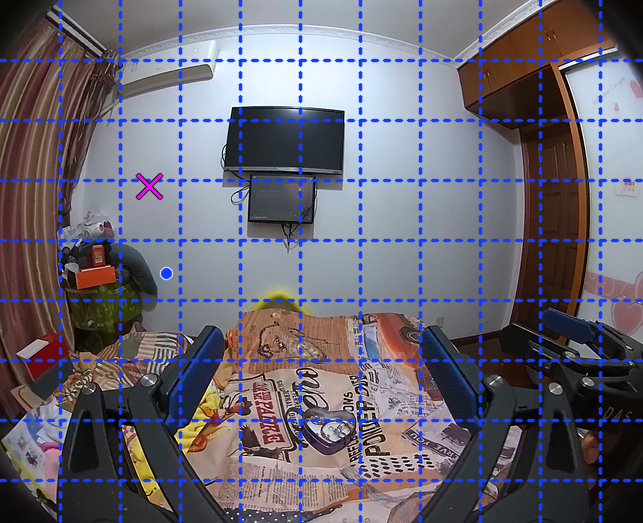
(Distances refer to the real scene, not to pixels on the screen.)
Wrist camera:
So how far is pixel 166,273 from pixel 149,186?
about 63cm
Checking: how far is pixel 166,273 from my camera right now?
about 146cm
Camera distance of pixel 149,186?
about 135cm
